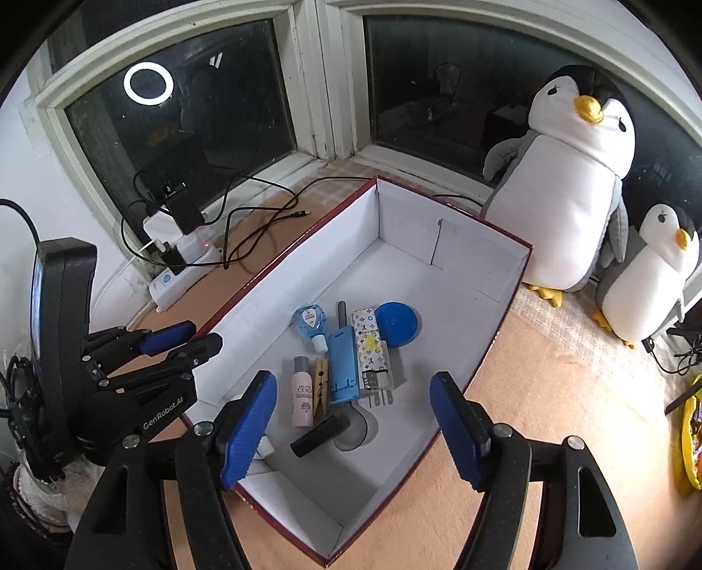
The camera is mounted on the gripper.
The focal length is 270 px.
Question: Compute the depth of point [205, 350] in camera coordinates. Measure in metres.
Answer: 0.178 m.

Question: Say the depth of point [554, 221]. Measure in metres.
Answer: 0.226 m.

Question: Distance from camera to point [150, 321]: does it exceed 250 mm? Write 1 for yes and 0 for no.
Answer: 1

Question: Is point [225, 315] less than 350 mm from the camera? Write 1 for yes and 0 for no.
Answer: 1

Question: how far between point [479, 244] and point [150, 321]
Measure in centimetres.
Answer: 45.4 cm.

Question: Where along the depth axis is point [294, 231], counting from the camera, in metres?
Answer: 0.395 m.

